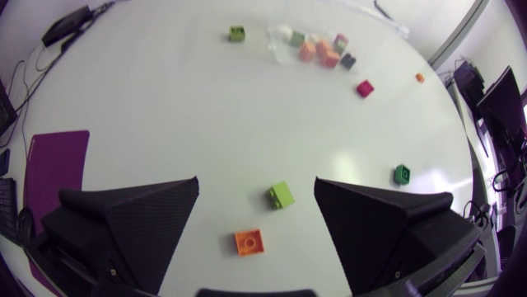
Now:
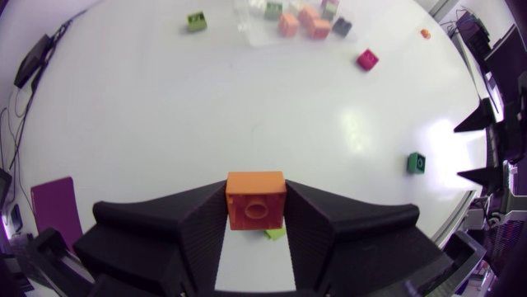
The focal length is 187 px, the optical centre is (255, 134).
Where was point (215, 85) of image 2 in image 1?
[245, 83]
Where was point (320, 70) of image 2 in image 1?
[327, 90]
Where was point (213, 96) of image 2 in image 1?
[243, 90]
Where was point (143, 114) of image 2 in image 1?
[180, 90]
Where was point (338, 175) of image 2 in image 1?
[335, 168]
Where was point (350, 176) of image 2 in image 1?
[345, 172]
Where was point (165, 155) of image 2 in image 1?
[195, 125]
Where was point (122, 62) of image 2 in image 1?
[166, 48]
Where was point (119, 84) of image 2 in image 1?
[161, 64]
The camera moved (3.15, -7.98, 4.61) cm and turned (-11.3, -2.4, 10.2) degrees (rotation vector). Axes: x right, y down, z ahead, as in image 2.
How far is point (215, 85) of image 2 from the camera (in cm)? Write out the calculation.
Match in image 1: (245, 83)
Lens distortion: small
With the camera's turn undone = (245, 83) rotated by (11.3, 2.4, -10.2) degrees = (239, 43)
Shift in y = 43 - 85 = -42 px
Pixels from centre = 43 - 134 = -91 px
Depth = (focal length * move down - pixels from centre * move ahead) / shift = (187 * (-7.98) - (-91) * 4.61) / (-42) = (-1492.26 - (-419.51)) / (-42) = -1072.75 / (-42) = 25.5 cm
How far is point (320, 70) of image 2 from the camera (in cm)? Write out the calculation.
Match in image 1: (327, 90)
Lens distortion: too large to triangulate
Estimated depth ≈ 27.4 cm
